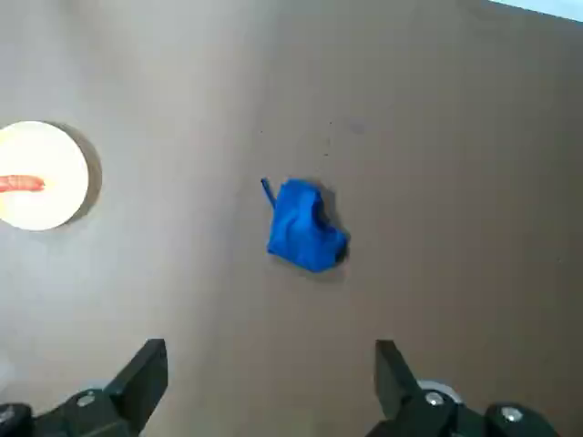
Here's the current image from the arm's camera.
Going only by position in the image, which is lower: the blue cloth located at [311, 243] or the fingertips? the fingertips
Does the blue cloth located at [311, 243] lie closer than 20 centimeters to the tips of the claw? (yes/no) no
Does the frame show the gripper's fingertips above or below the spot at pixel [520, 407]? above
